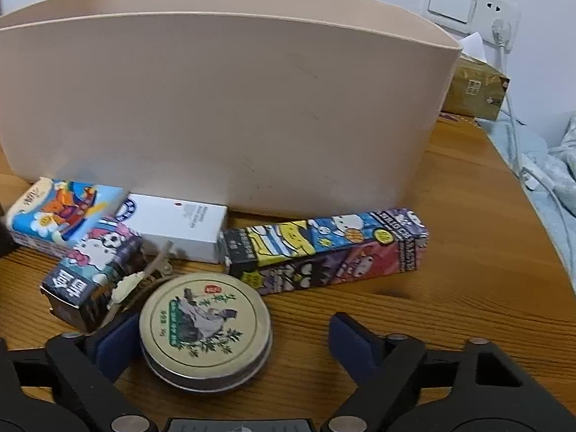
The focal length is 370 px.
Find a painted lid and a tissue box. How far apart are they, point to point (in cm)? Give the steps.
Painted lid: at (204, 325), depth ≈ 13.5 cm
Tissue box: at (479, 87), depth ≈ 34.9 cm
Gap in the image plane ≈ 36.3 cm
Depth gap = 34.9 - 13.5 = 21.4 cm
Straight-line distance = √(gap in the image plane² + depth gap²) = √(36.3² + 21.4²) = 42.1 cm
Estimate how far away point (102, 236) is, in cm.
16.8
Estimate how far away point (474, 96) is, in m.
0.359
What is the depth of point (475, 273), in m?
0.193
